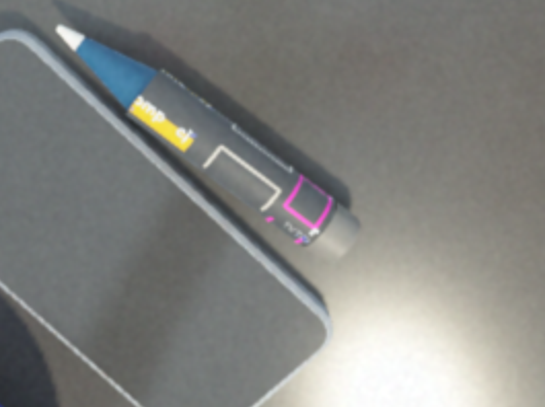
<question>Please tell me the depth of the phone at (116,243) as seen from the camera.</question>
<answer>0.226 metres</answer>
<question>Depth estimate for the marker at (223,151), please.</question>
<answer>0.209 metres</answer>
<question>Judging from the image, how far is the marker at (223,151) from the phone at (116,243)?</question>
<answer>0.047 metres</answer>
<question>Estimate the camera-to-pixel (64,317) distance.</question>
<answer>0.233 metres</answer>
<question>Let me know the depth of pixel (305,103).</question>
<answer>0.222 metres</answer>
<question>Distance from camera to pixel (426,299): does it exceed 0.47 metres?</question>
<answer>no</answer>
